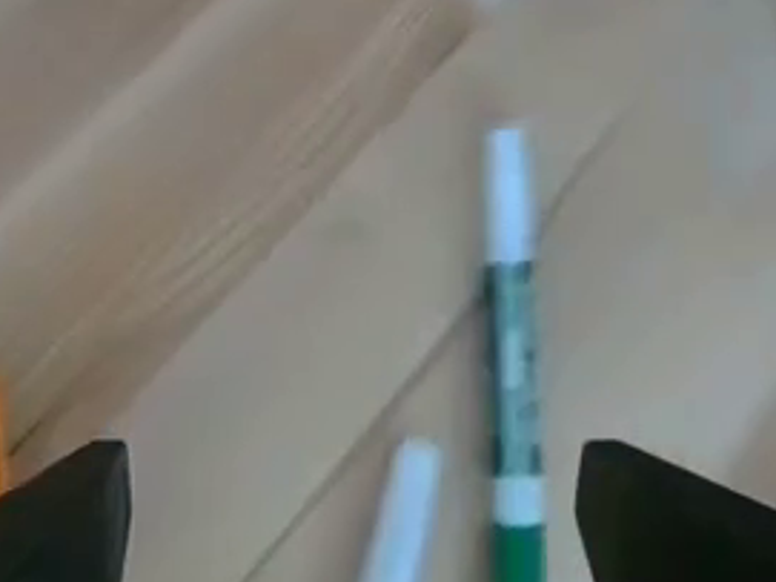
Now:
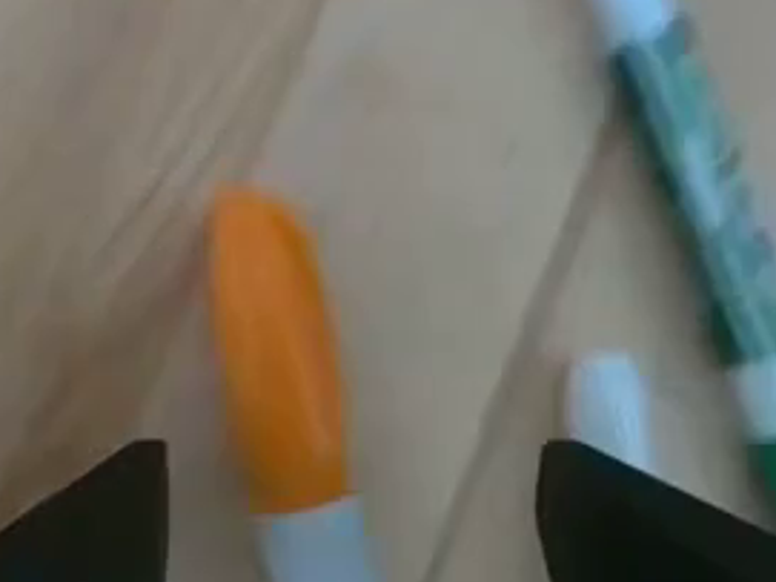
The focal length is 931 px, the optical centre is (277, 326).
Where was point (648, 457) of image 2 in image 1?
[429, 512]
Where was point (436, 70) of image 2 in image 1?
[382, 242]
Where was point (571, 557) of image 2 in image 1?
on the gripper
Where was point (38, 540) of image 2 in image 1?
on the gripper
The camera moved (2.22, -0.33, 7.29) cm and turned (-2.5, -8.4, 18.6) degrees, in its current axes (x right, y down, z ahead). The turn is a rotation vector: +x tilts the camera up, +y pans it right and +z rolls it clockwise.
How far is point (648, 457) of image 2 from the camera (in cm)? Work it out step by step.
Match in image 1: (429, 512)
Lens distortion: small
Without the rotation = (429, 512) rotated by (2.5, 8.4, -18.6) degrees = (617, 395)
Parallax in y = 395 − 457 = -62 px
Pixels from centre = 395 − 326 = 69 px
Depth = (focal length × move down − pixels from centre × move ahead) ÷ parallax = (931 × (-0.33) − 69 × 7.29) ÷ (-62) = (-307.23 − 503.01) ÷ (-62) = -810.24 ÷ (-62) = 13.1 cm
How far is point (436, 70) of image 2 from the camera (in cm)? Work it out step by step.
Match in image 1: (382, 242)
Lens distortion: small
Without the rotation = (382, 242) rotated by (2.5, 8.4, -18.6) degrees = (482, 146)
Parallax in y = 146 − 70 = 76 px
Pixels from centre = 146 − 326 = -180 px
Depth = (focal length × move down − pixels from centre × move ahead) ÷ parallax = (931 × (-0.33) − (-180) × 7.29) ÷ 76 = (-307.23 − (-1312.2)) ÷ 76 = 1004.97 ÷ 76 = 13.2 cm
